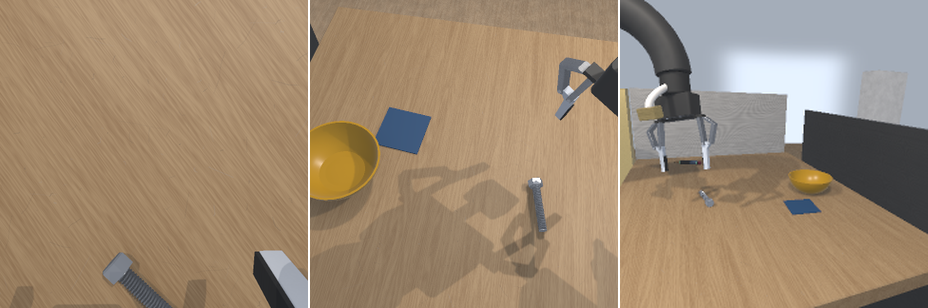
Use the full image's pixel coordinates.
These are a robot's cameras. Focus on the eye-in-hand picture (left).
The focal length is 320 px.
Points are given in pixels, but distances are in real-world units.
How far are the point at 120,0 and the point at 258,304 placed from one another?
0.222 metres

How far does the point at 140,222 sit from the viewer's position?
22.3cm

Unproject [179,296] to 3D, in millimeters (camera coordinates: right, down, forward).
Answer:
(18, 99, 223)

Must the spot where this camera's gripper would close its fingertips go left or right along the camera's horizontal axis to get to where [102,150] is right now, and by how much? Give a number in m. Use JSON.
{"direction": "left", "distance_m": 0.024}

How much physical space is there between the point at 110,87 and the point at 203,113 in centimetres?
6.4

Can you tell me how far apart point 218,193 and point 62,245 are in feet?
0.389

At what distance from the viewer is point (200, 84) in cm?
20.7

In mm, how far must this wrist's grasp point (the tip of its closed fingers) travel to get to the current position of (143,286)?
109

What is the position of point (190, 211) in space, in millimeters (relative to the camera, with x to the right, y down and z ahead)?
(25, 39, 216)

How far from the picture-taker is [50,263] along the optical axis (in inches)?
9.34

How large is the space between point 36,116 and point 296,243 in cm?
19.5

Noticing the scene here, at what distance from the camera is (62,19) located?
0.218m

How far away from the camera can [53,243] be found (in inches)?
9.26

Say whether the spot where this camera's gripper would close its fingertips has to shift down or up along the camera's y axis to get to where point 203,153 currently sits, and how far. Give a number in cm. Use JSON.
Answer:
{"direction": "up", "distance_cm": 4.1}

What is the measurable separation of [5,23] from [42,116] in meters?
0.069

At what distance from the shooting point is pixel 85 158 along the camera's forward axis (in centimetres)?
22.5

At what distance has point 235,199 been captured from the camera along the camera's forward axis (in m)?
0.210

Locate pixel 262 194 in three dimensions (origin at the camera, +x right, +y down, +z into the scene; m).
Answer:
(0.070, 0.026, 0.207)

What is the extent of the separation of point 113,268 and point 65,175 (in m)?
0.072

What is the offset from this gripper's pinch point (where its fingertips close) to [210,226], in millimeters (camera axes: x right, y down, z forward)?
(49, 8, 97)

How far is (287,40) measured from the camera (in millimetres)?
196

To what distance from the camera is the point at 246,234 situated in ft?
0.694
